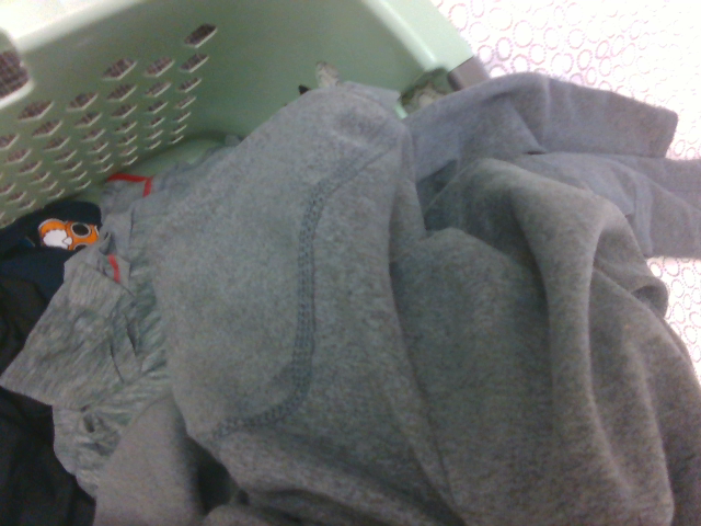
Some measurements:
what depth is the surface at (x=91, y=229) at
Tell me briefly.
The surface at (x=91, y=229) lies at roughly 0.729 meters from the camera.
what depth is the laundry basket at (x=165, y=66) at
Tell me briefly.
The laundry basket at (x=165, y=66) lies at roughly 0.483 meters from the camera.
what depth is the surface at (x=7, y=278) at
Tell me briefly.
The surface at (x=7, y=278) lies at roughly 0.674 meters from the camera.
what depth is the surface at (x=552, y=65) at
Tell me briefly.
The surface at (x=552, y=65) lies at roughly 0.561 meters from the camera.
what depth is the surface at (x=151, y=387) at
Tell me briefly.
The surface at (x=151, y=387) lies at roughly 0.670 meters from the camera.
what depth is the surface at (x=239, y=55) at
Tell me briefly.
The surface at (x=239, y=55) lies at roughly 0.512 meters from the camera.
